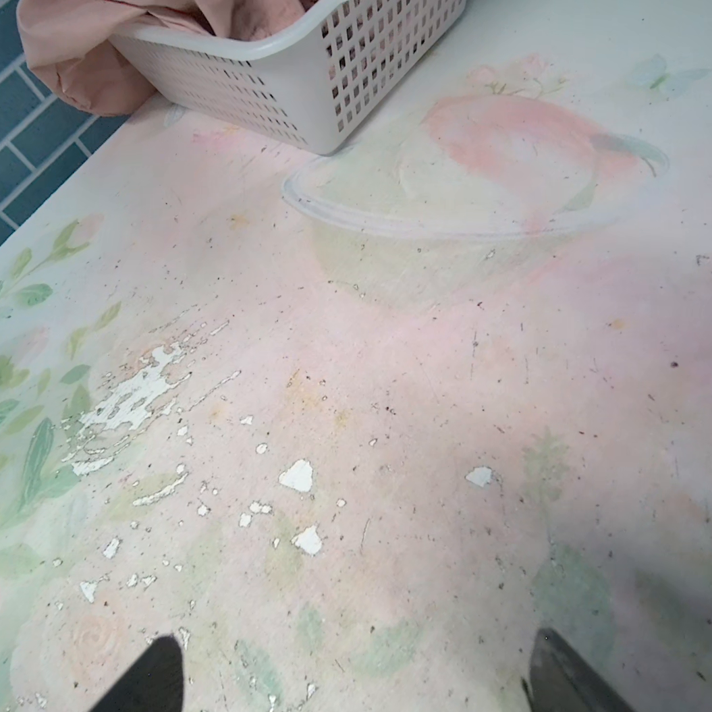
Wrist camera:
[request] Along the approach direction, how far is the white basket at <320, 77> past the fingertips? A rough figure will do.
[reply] 31 cm
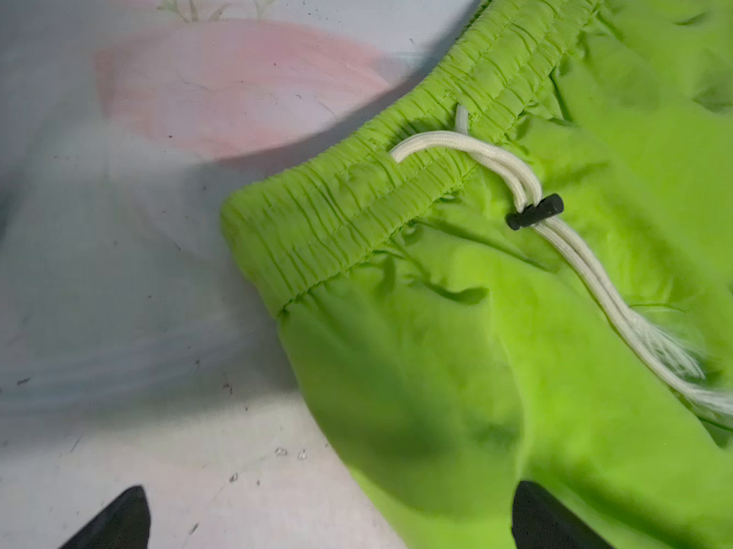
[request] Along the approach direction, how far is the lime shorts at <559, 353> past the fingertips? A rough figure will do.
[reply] 7 cm
